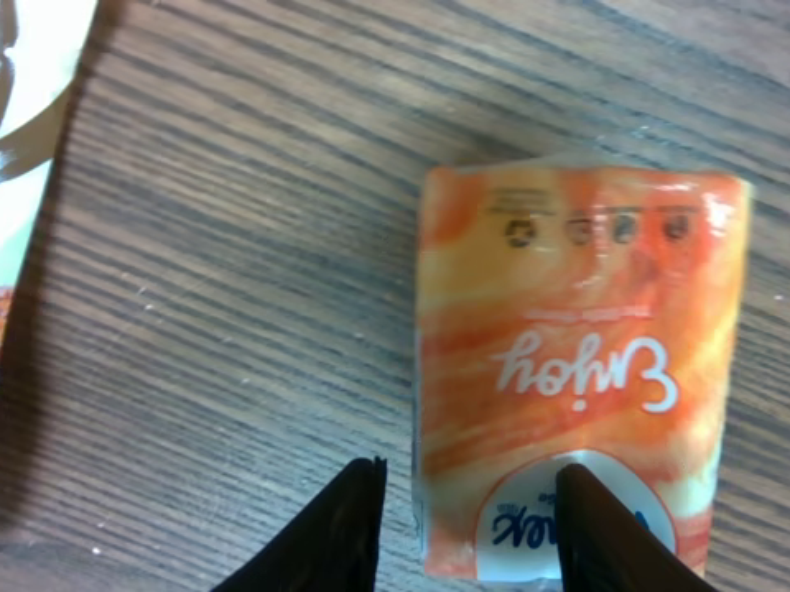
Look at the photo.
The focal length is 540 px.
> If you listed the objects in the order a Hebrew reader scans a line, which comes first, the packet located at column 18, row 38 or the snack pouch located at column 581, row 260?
the snack pouch
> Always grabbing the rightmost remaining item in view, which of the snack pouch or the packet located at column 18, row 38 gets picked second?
the packet
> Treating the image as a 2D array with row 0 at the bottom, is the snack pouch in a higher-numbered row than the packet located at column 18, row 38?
no
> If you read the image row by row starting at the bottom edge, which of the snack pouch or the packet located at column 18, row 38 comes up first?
the snack pouch
